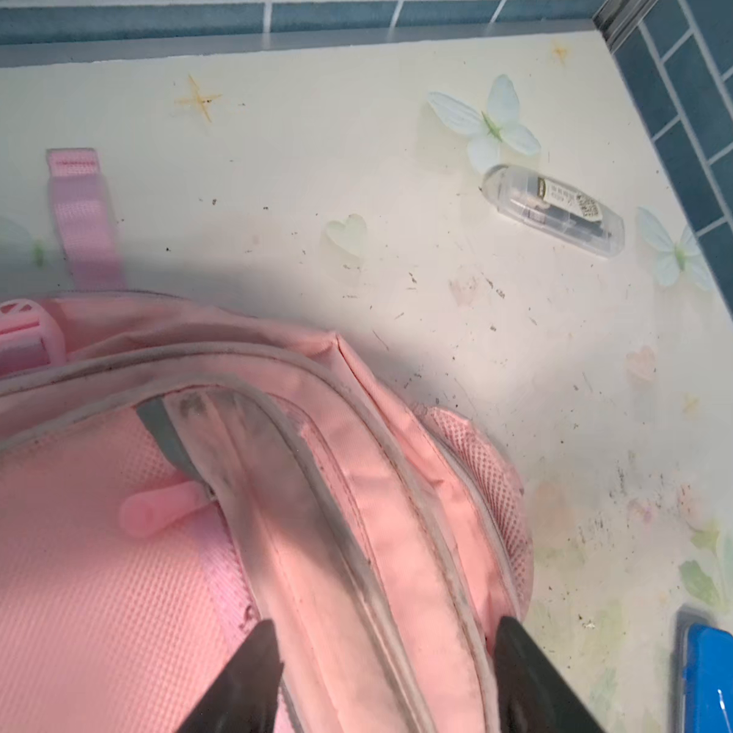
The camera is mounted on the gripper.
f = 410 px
Q1. If the photo were flipped vertically, which side would the blue case at pixel [708, 672] be on, right or left?
A1. Right.

Q2. Seen through the front of a slide of this image, which side holds the blue case at pixel [708, 672], left or right?
A2. Right.

